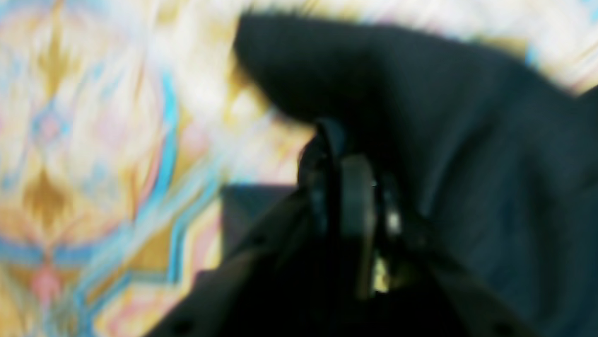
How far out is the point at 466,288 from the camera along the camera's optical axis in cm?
7.0

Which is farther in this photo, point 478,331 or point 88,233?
point 88,233

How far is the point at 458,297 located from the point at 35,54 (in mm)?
161

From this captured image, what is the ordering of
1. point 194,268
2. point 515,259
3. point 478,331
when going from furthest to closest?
point 194,268 > point 515,259 > point 478,331

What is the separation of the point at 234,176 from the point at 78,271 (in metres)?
0.066

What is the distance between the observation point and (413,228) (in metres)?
0.089

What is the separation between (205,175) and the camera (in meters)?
0.143

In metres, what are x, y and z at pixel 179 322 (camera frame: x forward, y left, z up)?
(0.066, 0.020, -0.026)

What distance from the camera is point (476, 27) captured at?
0.136 metres

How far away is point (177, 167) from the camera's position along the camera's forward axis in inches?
5.70

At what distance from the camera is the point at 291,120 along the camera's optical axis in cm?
13.8

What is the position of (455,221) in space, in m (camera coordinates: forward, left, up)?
(0.117, -0.051, -0.017)

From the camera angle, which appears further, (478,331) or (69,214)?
(69,214)

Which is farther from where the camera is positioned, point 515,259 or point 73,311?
point 73,311

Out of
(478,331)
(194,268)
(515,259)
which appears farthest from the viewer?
(194,268)

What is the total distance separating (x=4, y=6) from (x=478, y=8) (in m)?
0.168

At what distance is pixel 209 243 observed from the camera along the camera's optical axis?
14.1cm

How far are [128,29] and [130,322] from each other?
104mm

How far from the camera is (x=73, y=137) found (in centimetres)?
14.9

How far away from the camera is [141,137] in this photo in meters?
0.147

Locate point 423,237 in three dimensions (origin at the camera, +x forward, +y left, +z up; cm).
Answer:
(8.5, -2.9, -1.6)

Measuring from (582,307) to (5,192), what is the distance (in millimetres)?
205

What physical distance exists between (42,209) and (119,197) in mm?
28
